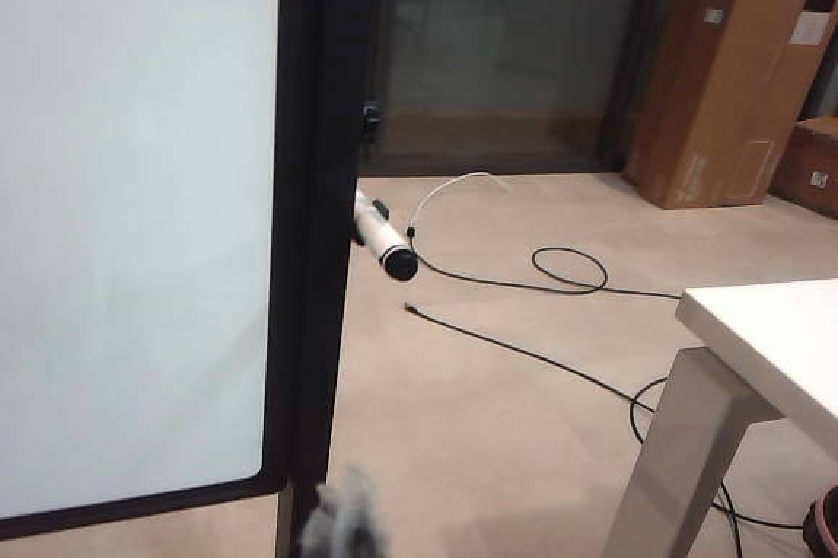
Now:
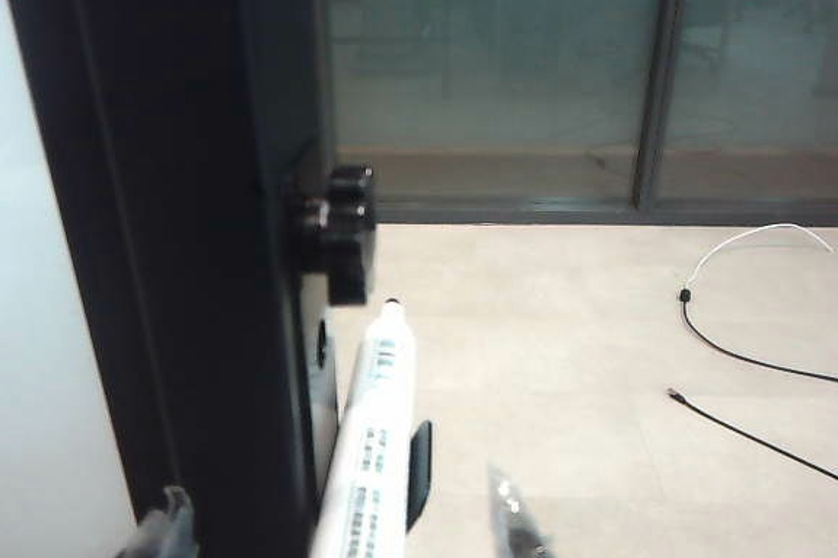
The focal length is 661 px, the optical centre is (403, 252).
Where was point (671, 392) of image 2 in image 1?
[406, 306]
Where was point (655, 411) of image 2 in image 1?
[395, 321]
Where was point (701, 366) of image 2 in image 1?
[426, 285]
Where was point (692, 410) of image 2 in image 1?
[423, 317]
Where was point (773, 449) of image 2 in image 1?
[480, 338]
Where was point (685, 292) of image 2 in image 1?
[411, 229]
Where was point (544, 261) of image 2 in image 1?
hidden
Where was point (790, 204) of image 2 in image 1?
[481, 157]
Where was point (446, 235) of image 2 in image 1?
hidden
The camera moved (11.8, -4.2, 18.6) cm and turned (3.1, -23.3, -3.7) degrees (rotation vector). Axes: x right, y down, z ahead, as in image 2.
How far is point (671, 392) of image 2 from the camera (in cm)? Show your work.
In image 1: (406, 306)
Lens distortion: small
Corrected for the turn = (406, 306) rotated by (-3.1, 23.3, 3.7) degrees = (687, 359)
Disparity in y = 359 - 392 = -33 px
Pixels from centre = 359 - 252 = 107 px
Depth = (focal length · move down - pixels from centre · move ahead) / disparity = (661 · (-4.2) - 107 · 18.6) / (-33) = (-2776.2 - 1990.2) / (-33) = -4766.4 / (-33) = 144.4 cm
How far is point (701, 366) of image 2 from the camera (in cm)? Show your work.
In image 1: (426, 285)
Lens distortion: small
Corrected for the turn = (426, 285) rotated by (-3.1, 23.3, 3.7) degrees = (712, 338)
Disparity in y = 338 - 366 = -28 px
Pixels from centre = 338 - 252 = 86 px
Depth = (focal length · move down - pixels from centre · move ahead) / disparity = (661 · (-4.2) - 86 · 18.6) / (-28) = (-2776.2 - 1599.6) / (-28) = -4375.8 / (-28) = 156.3 cm
